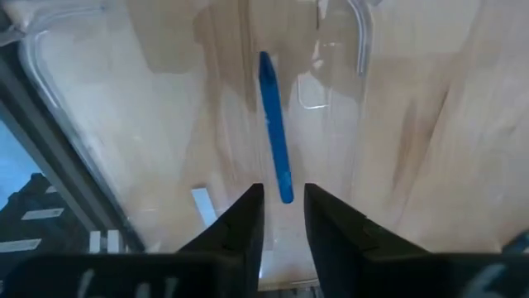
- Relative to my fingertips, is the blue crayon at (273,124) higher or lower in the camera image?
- Higher
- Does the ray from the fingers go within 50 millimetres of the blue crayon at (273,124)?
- Yes
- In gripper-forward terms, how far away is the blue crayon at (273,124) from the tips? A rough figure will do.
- Roughly 3 centimetres
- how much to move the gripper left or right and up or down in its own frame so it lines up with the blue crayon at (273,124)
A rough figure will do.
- 1 centimetre left, 2 centimetres up
